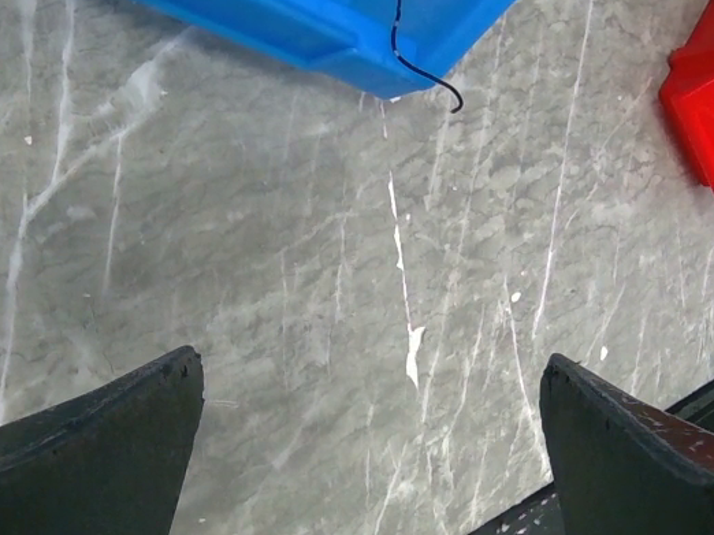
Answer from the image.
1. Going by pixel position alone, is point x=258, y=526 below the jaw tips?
Yep.
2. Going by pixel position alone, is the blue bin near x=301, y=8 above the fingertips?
Yep.
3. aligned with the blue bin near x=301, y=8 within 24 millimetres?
Nope.
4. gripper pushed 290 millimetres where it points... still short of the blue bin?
Nope.
